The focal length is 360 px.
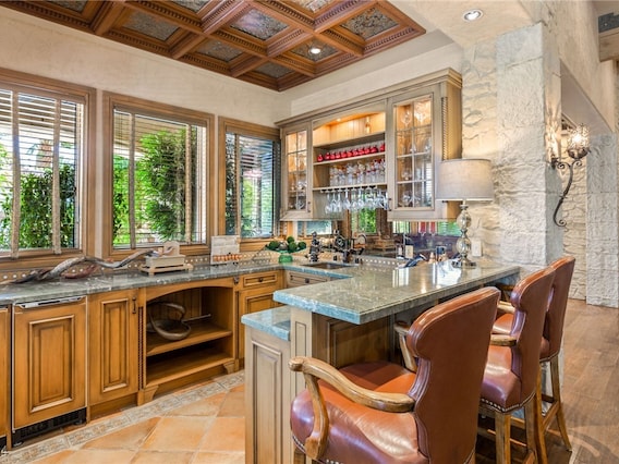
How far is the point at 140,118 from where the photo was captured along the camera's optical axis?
3.41 m

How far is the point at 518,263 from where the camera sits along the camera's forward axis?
268cm

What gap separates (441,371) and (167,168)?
3.29 metres

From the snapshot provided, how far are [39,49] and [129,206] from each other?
1399 mm

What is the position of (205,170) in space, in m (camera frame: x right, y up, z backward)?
(-1.12, 0.66, -3.85)

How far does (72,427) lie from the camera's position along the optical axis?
2440 millimetres

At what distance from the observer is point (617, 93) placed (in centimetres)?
559

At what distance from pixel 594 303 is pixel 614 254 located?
820 mm

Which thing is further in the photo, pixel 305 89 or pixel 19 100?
pixel 305 89

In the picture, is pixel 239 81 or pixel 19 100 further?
pixel 239 81

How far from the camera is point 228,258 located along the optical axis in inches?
148

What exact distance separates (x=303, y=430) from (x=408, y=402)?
436 millimetres

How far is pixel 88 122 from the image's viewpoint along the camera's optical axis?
3.05 meters

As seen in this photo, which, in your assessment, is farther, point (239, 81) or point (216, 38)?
point (239, 81)

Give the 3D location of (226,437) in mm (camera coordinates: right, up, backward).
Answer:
(-547, -1342, -2357)

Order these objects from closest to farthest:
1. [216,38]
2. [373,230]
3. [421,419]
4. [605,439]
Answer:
[421,419], [605,439], [216,38], [373,230]

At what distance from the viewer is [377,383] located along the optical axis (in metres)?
1.48

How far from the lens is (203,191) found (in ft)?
12.6

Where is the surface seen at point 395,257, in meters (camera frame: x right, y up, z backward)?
(0.87, -0.26, -3.76)

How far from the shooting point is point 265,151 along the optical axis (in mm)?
4520

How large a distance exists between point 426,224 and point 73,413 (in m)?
3.25

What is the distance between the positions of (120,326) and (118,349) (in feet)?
0.55

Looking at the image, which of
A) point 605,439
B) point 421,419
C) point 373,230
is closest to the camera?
point 421,419
